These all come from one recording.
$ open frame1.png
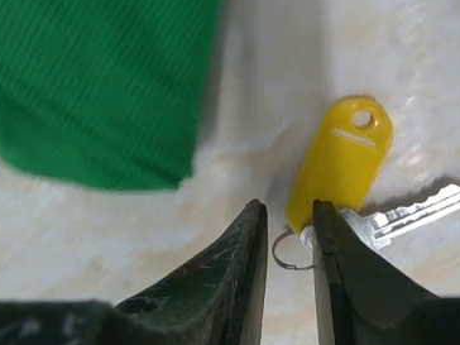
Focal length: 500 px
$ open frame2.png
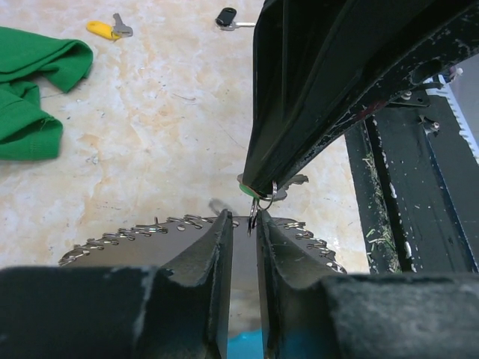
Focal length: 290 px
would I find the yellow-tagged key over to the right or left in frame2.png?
Left
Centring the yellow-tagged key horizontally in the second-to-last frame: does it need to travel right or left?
Left
